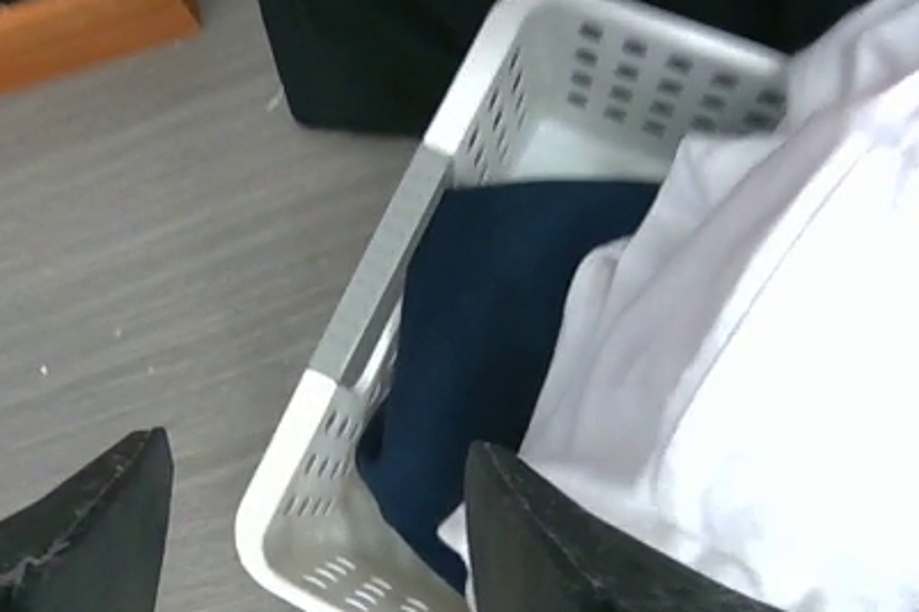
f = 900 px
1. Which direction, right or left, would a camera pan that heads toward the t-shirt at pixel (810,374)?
right
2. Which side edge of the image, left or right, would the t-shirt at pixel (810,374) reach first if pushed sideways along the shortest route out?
right
